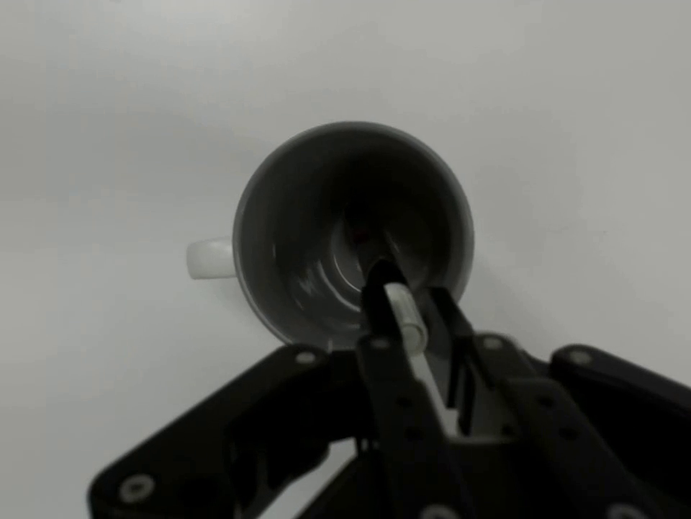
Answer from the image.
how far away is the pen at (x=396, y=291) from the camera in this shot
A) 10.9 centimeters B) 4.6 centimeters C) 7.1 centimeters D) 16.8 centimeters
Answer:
D)
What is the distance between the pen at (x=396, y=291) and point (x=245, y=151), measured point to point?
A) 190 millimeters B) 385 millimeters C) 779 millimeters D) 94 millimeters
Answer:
A)
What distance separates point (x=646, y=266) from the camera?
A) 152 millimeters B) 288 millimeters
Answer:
B)
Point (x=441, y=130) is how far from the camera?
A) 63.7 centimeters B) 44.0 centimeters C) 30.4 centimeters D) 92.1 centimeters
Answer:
C)
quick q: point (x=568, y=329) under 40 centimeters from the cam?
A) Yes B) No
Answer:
A)
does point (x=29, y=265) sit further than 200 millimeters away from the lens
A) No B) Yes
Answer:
B)
